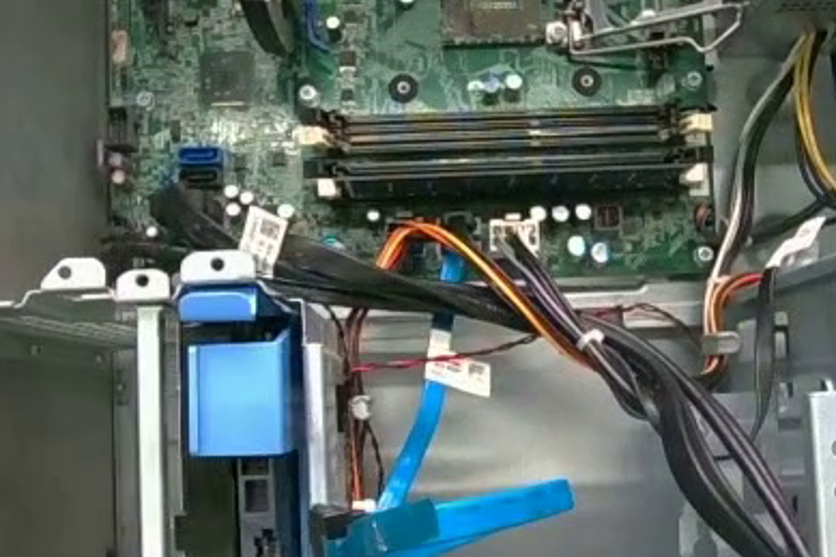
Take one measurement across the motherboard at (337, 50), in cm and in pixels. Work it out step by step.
True size ~ 24.0 cm
Opposite edges: (110, 50), (714, 50)
Size in pixels = 714 - 110 = 604 px
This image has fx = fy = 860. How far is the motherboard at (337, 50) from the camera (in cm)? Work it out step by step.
Distance from the camera = focal length * true size / size in pixels = 860 * 24.0 / 604 = 34.2 cm
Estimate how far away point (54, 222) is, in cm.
27.5
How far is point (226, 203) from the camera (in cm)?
34.1
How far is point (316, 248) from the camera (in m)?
0.27
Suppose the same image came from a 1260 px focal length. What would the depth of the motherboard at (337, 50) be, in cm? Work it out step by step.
Distance from the camera = focal length * true size / size in pixels = 1260 * 24.0 / 604 = 50.1 cm
